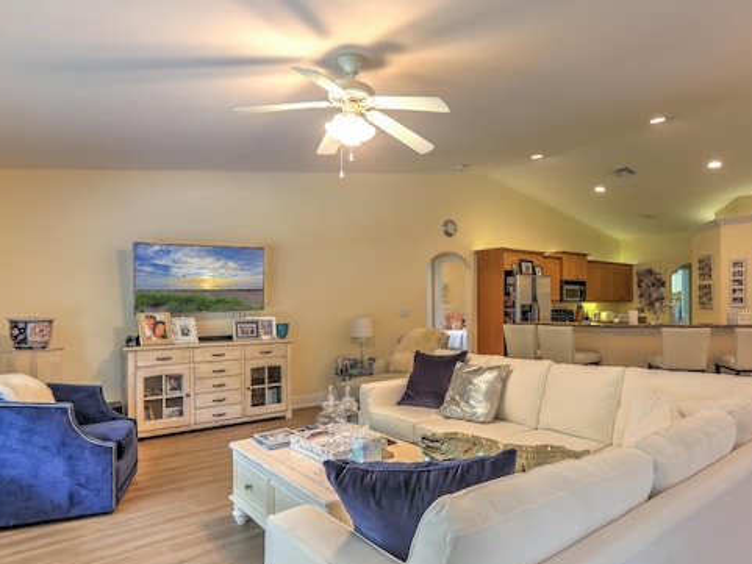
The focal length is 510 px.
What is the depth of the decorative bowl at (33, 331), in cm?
434.4
